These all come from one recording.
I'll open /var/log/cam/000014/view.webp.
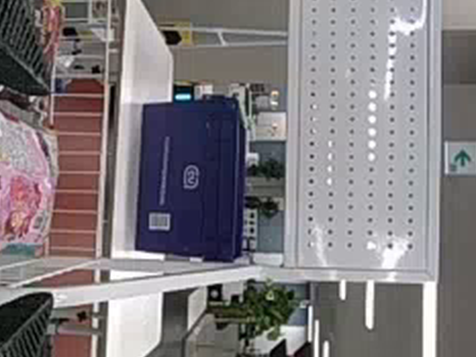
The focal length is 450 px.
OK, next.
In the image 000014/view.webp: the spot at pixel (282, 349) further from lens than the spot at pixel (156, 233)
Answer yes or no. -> Yes
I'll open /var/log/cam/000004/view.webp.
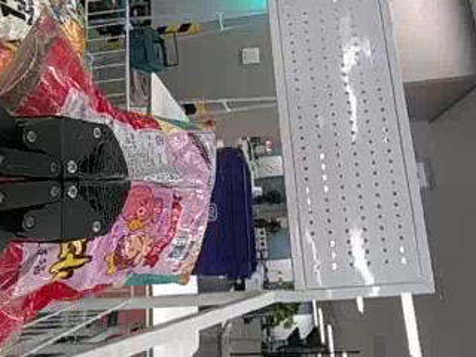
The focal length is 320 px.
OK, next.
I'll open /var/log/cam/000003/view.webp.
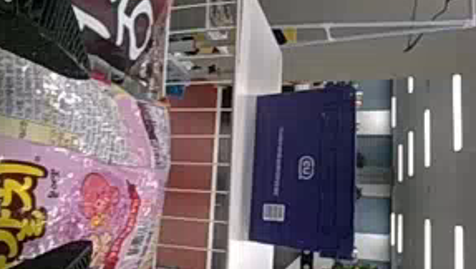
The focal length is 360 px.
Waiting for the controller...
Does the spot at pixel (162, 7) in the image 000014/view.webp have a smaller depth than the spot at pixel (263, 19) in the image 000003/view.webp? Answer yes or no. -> No
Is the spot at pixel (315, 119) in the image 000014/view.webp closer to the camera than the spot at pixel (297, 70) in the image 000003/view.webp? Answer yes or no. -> Yes
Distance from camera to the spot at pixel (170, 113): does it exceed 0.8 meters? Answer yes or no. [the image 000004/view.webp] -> Yes
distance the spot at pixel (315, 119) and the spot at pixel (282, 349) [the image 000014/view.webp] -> 7.49 meters
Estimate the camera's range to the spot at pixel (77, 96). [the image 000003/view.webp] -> 0.21 meters
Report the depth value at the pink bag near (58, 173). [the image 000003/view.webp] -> 0.18 meters
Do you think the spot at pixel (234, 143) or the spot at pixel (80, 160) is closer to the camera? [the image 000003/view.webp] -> The spot at pixel (80, 160)
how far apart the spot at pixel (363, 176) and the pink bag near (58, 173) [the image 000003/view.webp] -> 7.67 meters
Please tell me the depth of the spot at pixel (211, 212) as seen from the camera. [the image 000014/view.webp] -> 1.40 meters
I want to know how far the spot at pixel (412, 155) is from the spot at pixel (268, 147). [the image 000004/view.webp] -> 7.02 meters
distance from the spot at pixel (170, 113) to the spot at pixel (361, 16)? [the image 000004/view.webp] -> 1.11 meters
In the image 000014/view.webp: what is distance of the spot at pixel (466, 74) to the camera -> 2.79 meters
